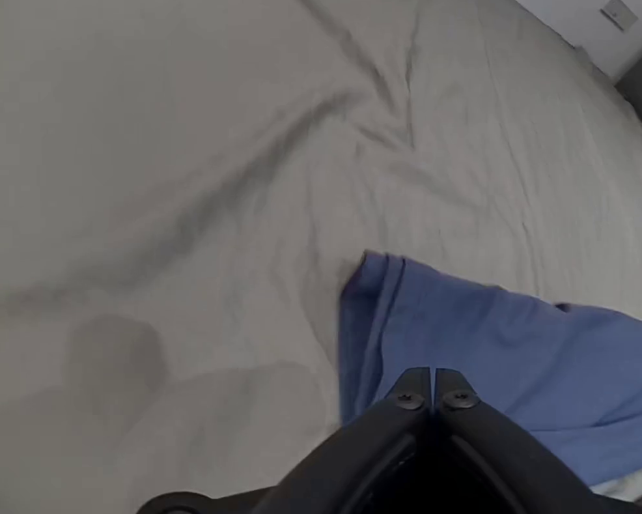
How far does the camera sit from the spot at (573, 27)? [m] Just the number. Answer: 1.039
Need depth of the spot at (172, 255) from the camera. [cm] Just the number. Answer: 20.0
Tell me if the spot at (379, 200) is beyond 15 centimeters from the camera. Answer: yes
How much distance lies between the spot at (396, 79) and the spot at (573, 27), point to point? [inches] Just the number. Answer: 53.0
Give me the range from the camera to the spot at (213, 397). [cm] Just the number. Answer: 17.5
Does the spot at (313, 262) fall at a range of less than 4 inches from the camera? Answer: no
